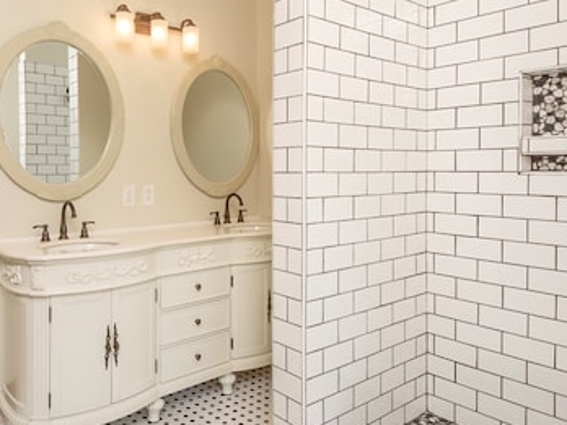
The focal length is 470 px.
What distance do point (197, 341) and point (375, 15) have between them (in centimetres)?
176

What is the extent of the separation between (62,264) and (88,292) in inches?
6.7

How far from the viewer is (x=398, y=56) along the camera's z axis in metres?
2.10

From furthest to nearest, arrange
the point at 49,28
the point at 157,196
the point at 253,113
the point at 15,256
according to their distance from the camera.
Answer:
1. the point at 253,113
2. the point at 157,196
3. the point at 49,28
4. the point at 15,256

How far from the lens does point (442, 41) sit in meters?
2.21

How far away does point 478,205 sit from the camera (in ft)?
7.11

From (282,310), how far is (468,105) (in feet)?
3.87

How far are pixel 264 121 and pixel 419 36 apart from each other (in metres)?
1.34

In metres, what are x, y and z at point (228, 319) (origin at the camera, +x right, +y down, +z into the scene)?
(-0.31, 0.58, 2.60)

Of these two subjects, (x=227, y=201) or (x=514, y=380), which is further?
(x=227, y=201)

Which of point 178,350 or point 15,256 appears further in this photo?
point 178,350

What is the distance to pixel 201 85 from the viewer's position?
2.98 m

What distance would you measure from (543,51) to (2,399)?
2.70m

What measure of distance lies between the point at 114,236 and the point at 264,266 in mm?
859

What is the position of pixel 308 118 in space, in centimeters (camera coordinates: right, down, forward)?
(8, -35, 176)

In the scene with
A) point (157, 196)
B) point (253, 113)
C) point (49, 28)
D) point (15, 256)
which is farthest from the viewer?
point (253, 113)

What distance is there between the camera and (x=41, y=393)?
186 cm

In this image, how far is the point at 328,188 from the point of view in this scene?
1.85m

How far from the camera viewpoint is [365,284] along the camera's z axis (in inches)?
79.8

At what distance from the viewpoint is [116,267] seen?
2.02 metres

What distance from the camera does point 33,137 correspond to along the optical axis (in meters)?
2.20

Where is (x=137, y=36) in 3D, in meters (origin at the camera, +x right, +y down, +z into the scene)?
(-0.85, -1.03, 2.58)

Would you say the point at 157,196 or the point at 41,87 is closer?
the point at 41,87
